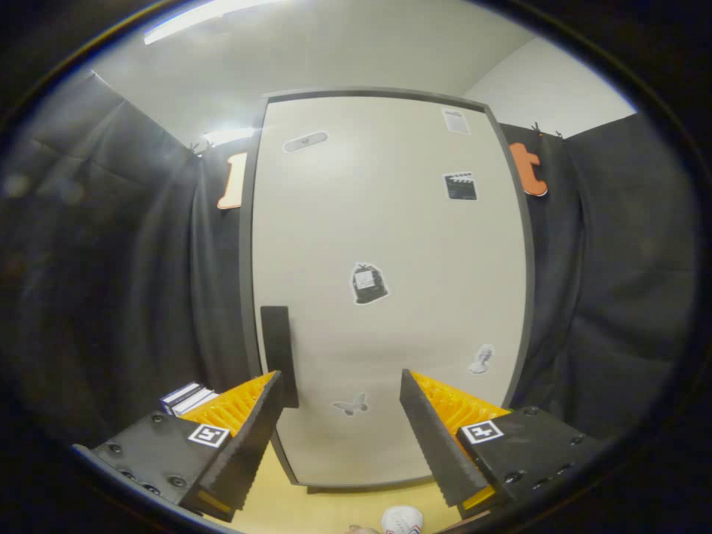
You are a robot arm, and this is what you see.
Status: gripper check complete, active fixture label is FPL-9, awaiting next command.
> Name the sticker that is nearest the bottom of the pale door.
The butterfly sticker
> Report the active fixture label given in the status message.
The active fixture label is FPL-9.
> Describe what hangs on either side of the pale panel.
Dark, black curtain-like fabric hangs on both sides.
> Which is more close to camera, pixel 142,248 or the point located at 386,245?
the point located at 386,245
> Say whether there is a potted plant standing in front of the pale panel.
No, there isn't one.
> Which has the lower depth value, pixel 535,394 or the dark vertical handle located at 279,348?
the dark vertical handle located at 279,348
